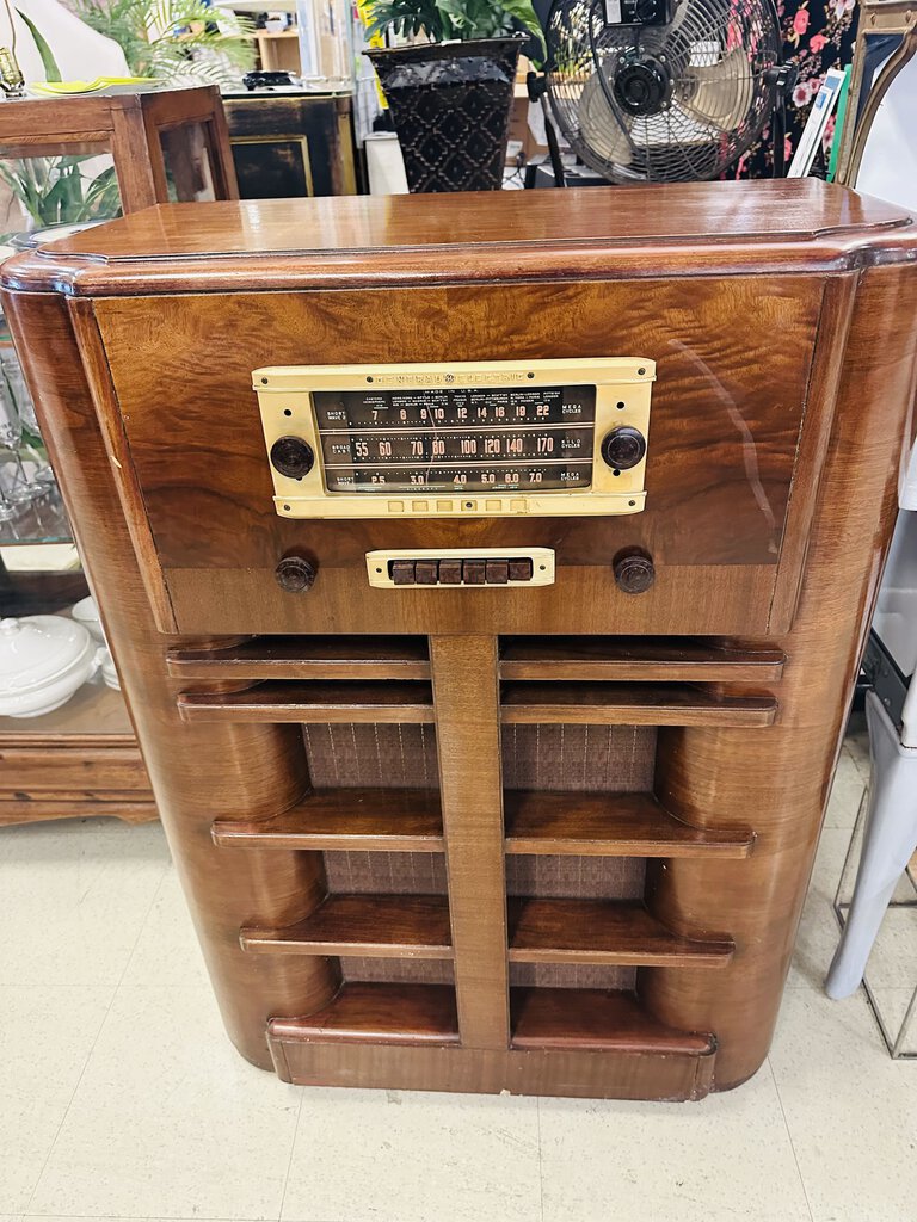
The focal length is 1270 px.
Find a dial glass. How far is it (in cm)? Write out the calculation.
Pixel: (456, 439)
Edges: (321, 439), (591, 439)
Apparent span = 591 − 321 = 270 px
True span ≈ 22.6 cm
Depth = focal length × true span / apparent span = 1270 × 22.6 / 270 = 106.3 cm
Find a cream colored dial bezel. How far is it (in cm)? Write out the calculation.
Pixel: (461, 375)
Edges: (266, 438), (648, 430)
Apparent span = √((648 − 266)² + (438 − 430)²) = 382 px
True span ≈ 31.8 cm
Depth = focal length × true span / apparent span = 1270 × 31.8 / 382 = 105.7 cm
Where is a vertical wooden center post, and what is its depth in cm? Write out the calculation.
Pixel: (474, 831)
Edges: (463, 637), (486, 1048)
Apparent span = √((486 − 463)² + (1048 − 637)²) = 412 px
True span ≈ 41.6 cm
Depth = focal length × true span / apparent span = 1270 × 41.6 / 412 = 128.2 cm
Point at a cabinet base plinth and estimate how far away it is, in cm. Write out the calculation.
Pixel: (488, 1068)
Edges: (268, 1035), (712, 1061)
Apparent span = √((712 − 268)² + (1061 − 1035)²) = 445 px
True span ≈ 51.7 cm
Depth = focal length × true span / apparent span = 1270 × 51.7 / 445 = 147.5 cm
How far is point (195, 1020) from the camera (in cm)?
163.5
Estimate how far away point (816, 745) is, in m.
1.24
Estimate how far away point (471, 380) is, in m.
1.04
